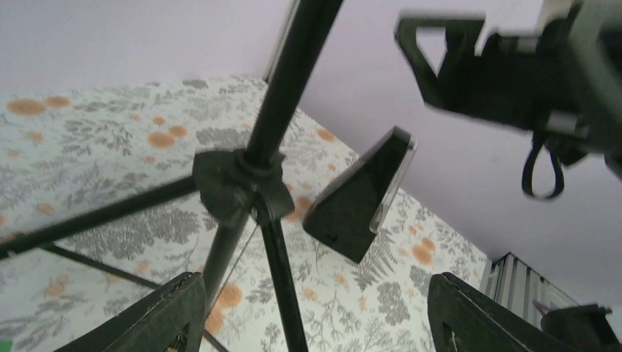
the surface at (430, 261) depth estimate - 0.560 m
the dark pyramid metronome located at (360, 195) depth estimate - 0.438 m
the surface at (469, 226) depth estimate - 0.714 m
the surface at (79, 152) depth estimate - 0.431 m
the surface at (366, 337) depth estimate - 0.398 m
